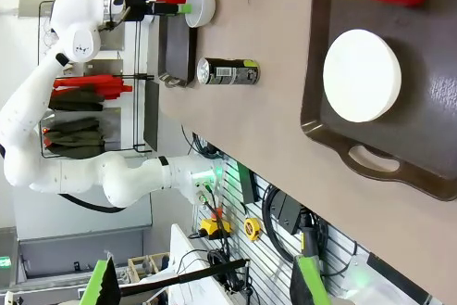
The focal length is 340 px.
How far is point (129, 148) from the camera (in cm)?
444.4
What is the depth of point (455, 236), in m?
0.30
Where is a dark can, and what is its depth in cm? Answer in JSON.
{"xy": [214, 70], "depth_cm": 60.3}
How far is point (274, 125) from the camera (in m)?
0.62
